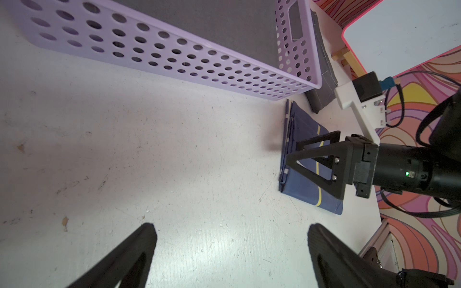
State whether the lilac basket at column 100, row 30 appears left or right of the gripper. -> left
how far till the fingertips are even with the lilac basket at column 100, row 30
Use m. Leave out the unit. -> 0.081
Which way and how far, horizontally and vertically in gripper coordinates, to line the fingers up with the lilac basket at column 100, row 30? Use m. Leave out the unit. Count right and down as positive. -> [-0.098, -0.103]
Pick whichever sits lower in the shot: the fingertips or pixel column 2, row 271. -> pixel column 2, row 271
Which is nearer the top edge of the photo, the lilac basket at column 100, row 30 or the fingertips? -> the lilac basket at column 100, row 30
